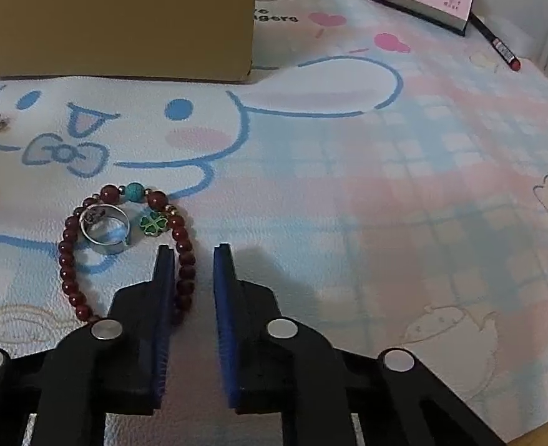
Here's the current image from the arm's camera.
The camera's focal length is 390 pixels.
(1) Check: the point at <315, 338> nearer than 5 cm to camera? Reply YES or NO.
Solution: NO
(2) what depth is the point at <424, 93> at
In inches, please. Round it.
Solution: 9 in
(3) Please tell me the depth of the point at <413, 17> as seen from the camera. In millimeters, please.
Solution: 313 mm
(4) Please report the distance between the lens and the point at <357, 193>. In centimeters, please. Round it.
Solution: 16 cm
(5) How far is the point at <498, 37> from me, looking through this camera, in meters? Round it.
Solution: 0.31 m
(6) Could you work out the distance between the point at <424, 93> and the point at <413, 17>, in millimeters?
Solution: 146 mm
